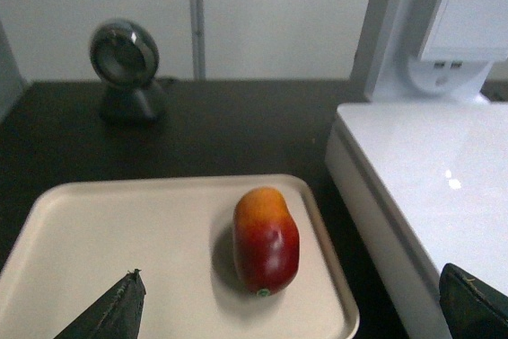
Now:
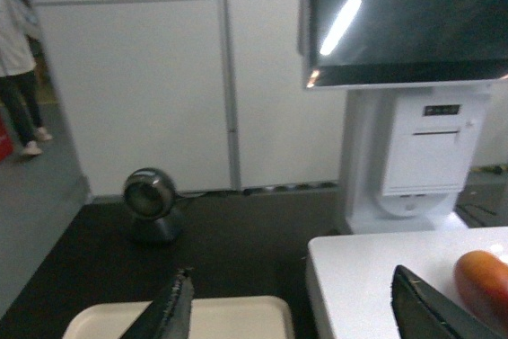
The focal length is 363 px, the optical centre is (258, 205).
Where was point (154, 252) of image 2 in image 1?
[133, 131]
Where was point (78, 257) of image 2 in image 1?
[34, 135]
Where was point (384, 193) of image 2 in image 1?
[423, 56]
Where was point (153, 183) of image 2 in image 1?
[131, 40]
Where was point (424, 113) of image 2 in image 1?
out of view
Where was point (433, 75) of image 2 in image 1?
out of view
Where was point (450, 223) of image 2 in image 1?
[476, 103]
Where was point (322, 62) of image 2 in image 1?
out of view
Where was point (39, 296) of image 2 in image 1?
out of view
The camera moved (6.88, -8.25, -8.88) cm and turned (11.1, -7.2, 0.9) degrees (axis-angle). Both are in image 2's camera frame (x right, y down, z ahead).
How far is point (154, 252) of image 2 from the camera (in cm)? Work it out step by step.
Match in image 1: (133, 131)
Lens distortion: small
With the camera's turn undone = (133, 131) rotated by (-11.1, 7.2, -0.9) degrees = (184, 205)
Shift in y = 205 - 252 = -47 px
Pixels from centre = 205 - 205 = 0 px
Depth = (focal length * move down - pixels from centre * move ahead) / shift = (363 * (-8.25) - 0 * (-8.88)) / (-47) = (-2994.75 - 0) / (-47) = -2994.75 / (-47) = 63.7 cm
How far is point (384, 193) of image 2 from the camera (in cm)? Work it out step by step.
Match in image 1: (423, 56)
Lens distortion: small
With the camera's turn undone = (423, 56) rotated by (-11.1, 7.2, -0.9) degrees = (468, 123)
Shift in x = 468 - 384 = 84 px
Pixels from centre = 468 - 258 = 210 px
Depth = (focal length * move right - pixels from centre * move ahead) / shift = (363 * 6.88 - 210 * (-8.88)) / 84 = (2497.44 - (-1864.8)) / 84 = 4362.24 / 84 = 51.9 cm
